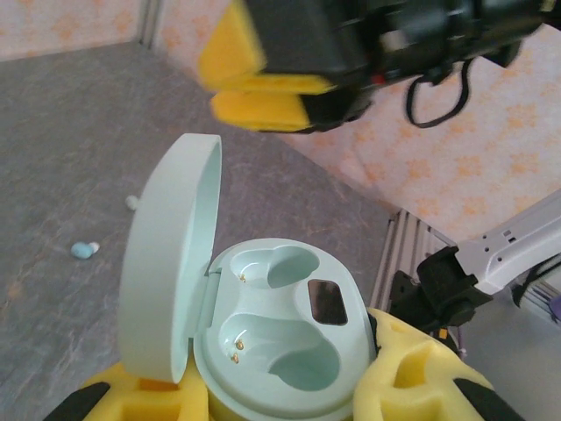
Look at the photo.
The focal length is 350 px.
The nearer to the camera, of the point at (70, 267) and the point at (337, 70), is the point at (337, 70).
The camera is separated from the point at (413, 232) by 742 mm.
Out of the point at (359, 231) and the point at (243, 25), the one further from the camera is the point at (359, 231).
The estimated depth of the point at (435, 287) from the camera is 459 mm.
